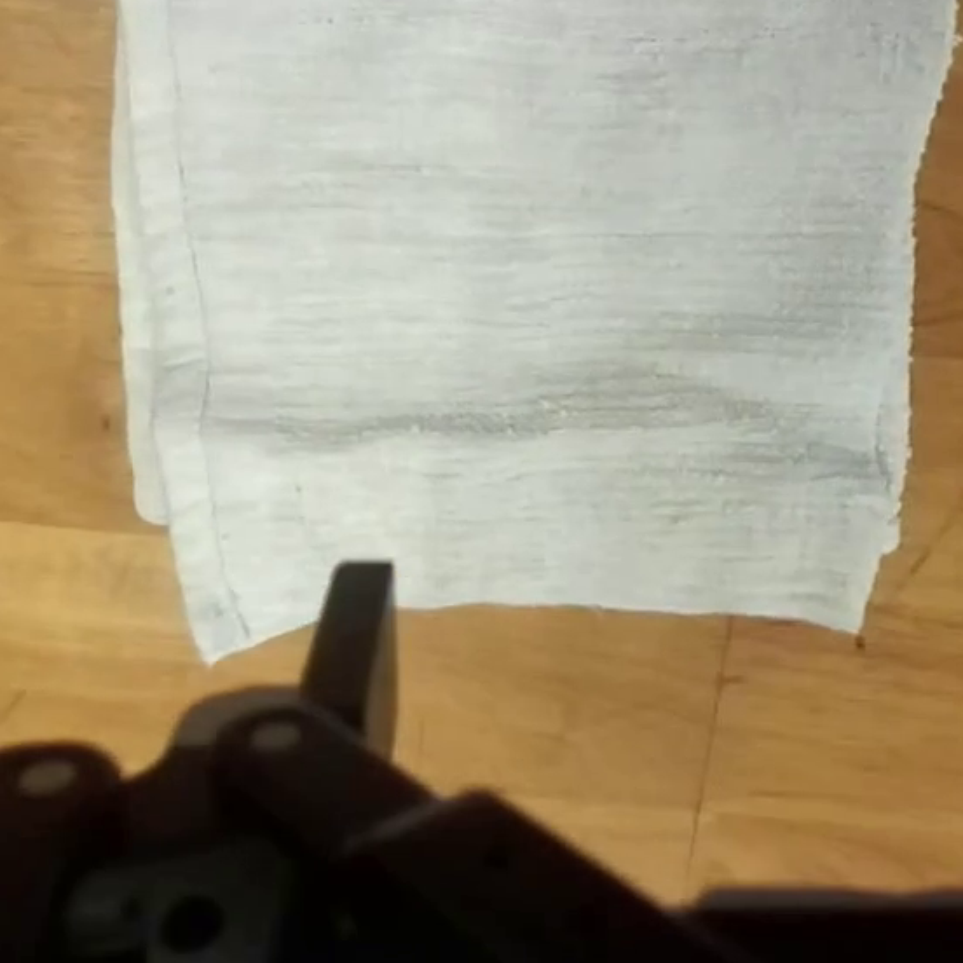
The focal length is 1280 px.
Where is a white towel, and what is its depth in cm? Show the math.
Position in the image: (522, 129)
Edges: (121, 269), (911, 292)
Apparent size = sqrt((911 - 121)^2 + (292 - 269)^2) = 790 px
True size: about 22.1 cm
Distance from the camera = focal length * true size / apparent size = 1280 * 22.1 / 790 = 35.8 cm
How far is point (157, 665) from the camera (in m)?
0.392
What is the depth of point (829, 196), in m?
0.349
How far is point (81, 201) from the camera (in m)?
0.352
